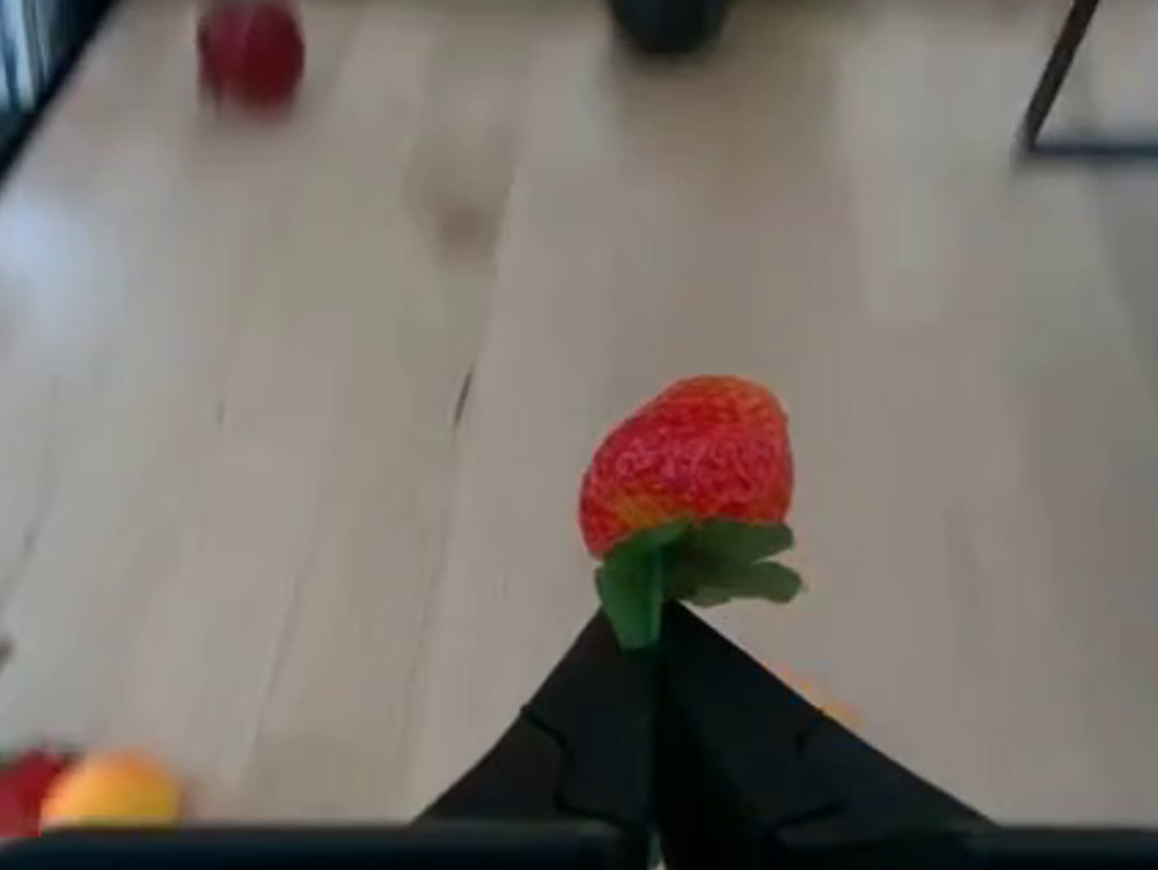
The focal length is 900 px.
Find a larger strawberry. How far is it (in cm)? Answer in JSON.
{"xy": [689, 483], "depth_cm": 10.3}
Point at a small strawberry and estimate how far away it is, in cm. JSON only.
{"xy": [4, 780], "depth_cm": 23.6}
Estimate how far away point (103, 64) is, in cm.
45.0
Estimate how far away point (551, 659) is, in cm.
26.4
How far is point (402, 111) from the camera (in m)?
0.411
